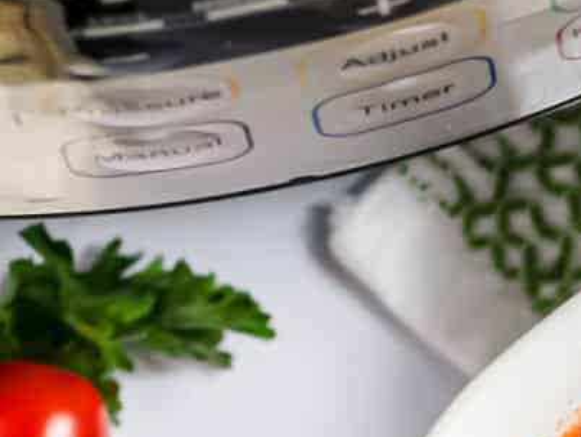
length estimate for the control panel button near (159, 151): 19 millimetres
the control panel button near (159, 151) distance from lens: 423 millimetres
